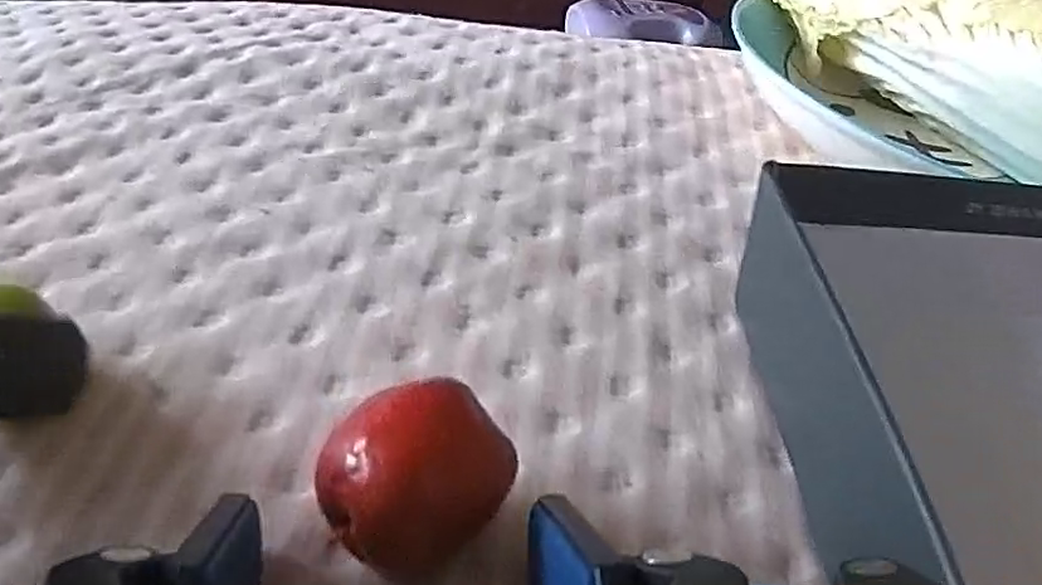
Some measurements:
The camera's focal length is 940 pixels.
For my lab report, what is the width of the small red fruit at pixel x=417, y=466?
approximately 1.4 inches

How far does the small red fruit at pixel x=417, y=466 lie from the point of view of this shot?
approximately 6.3 inches

